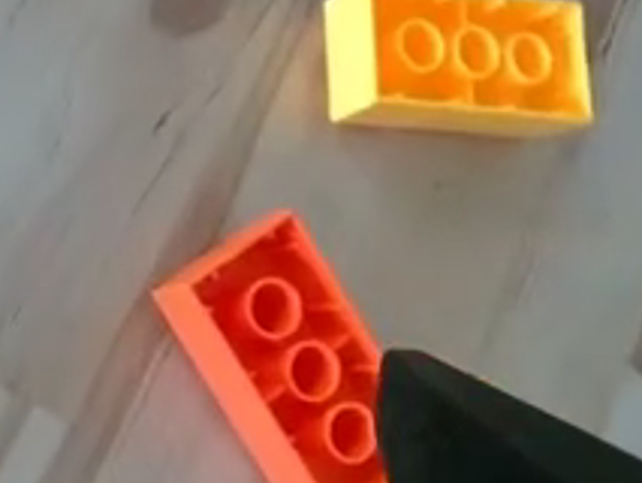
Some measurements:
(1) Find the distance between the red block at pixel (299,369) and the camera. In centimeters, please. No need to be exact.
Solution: about 22 centimeters
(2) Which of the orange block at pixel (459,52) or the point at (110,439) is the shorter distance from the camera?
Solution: the point at (110,439)
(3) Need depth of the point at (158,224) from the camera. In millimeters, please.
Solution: about 227 millimeters
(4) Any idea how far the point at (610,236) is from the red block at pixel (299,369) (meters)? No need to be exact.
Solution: about 0.11 meters
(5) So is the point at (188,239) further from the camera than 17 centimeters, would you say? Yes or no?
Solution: yes
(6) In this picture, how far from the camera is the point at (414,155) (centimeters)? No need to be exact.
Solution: about 27 centimeters
